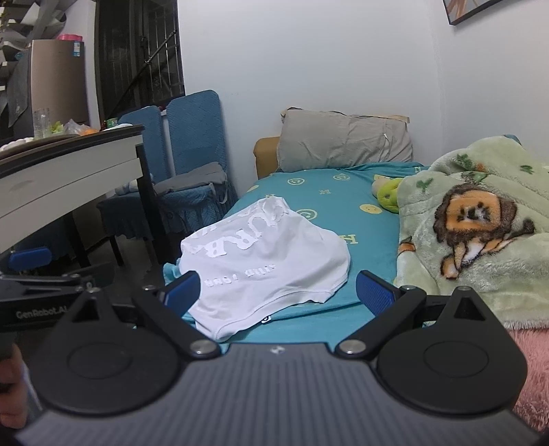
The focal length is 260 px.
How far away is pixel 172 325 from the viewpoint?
64 mm

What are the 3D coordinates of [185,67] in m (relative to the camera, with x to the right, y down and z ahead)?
(-0.599, -0.928, 1.362)

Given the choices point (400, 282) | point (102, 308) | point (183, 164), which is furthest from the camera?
point (183, 164)

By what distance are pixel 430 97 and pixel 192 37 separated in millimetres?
1509

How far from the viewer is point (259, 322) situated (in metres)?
0.352

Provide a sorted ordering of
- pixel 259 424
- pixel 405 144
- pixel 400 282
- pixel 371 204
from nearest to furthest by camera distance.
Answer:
pixel 259 424, pixel 400 282, pixel 371 204, pixel 405 144

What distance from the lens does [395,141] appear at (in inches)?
44.15

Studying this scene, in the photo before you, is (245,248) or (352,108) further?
(352,108)

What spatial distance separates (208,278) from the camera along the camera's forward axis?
0.433 metres

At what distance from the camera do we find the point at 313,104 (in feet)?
4.378

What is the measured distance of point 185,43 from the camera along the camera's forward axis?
1.301m

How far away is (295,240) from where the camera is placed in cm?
49.6

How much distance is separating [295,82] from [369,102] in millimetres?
429

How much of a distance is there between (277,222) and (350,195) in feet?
1.436

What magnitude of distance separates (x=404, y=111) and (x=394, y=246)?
1.090 meters

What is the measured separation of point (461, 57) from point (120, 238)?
95.19 inches

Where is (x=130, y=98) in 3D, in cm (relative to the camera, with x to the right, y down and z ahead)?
(-113.2, -87.2, 157.3)

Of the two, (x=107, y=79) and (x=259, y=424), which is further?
(x=107, y=79)

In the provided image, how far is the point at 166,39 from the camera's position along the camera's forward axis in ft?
4.436

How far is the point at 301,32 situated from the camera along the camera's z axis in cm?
119.4

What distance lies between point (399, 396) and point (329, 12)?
1638 mm

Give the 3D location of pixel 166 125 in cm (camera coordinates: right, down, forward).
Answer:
(-73.7, -57.5, 149.8)
